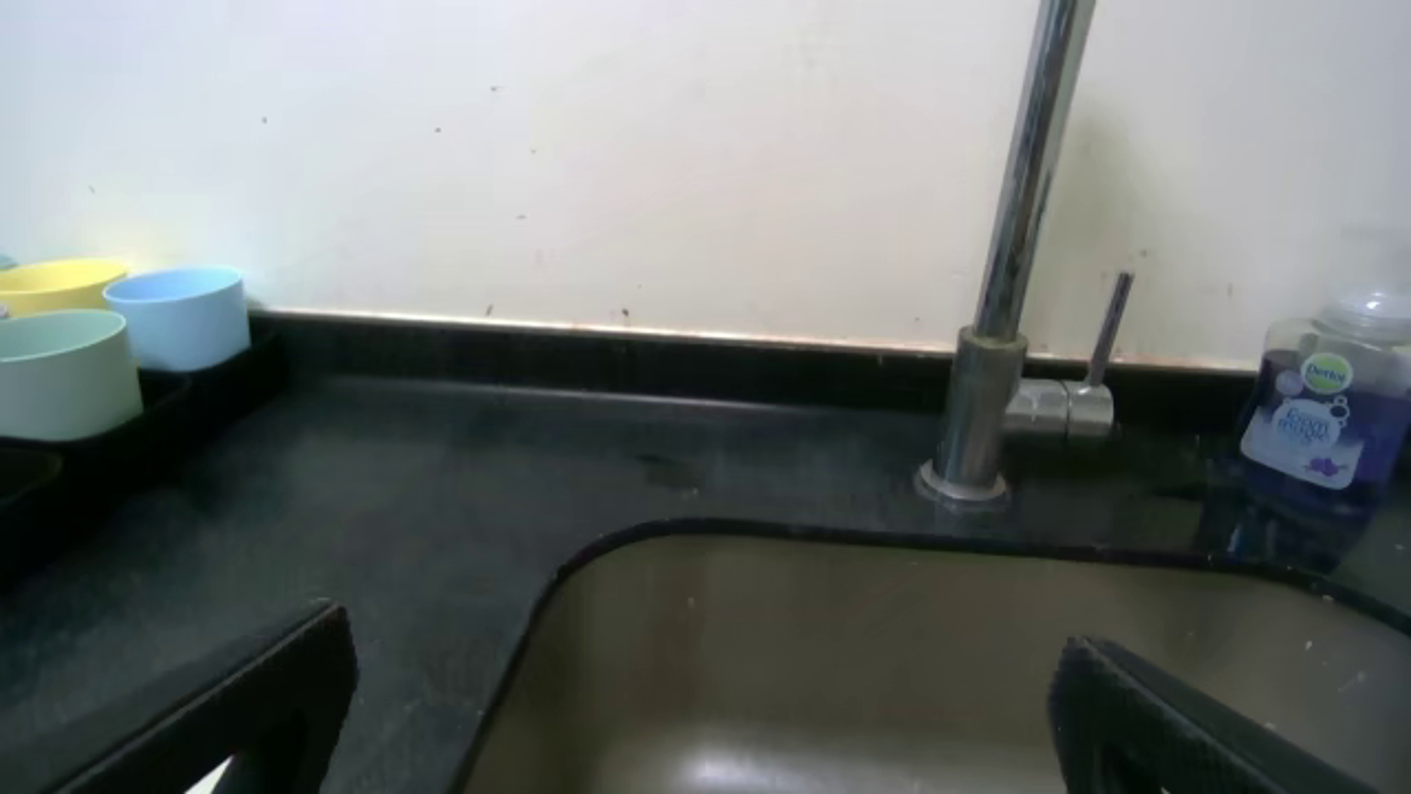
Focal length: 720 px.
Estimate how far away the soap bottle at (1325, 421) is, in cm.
43.9
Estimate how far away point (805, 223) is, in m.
0.489
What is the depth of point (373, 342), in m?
0.537
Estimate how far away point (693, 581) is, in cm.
42.4
